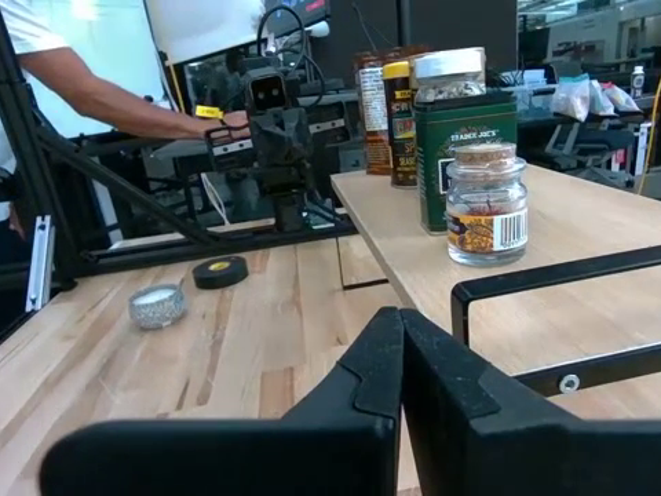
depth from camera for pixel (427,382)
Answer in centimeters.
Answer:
It's 7.5 cm away.
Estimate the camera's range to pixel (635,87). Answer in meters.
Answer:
The depth is 2.482 m.
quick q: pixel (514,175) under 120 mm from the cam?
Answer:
no
